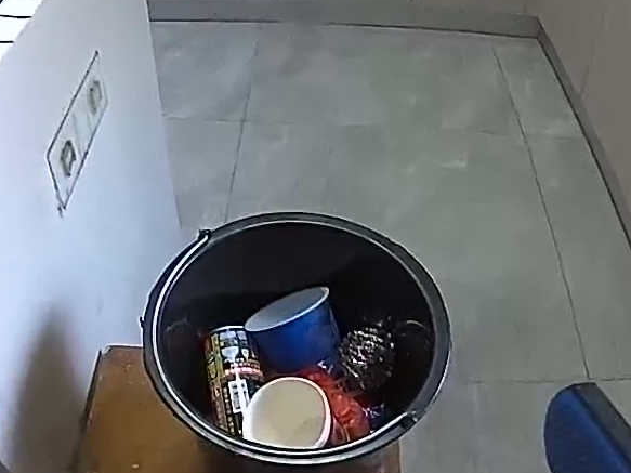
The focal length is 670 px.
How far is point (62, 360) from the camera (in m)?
0.65
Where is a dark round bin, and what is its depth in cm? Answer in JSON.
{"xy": [262, 259], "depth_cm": 60.1}
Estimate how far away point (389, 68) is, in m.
1.92
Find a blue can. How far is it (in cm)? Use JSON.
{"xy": [292, 337], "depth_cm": 60.7}
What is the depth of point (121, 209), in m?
0.86
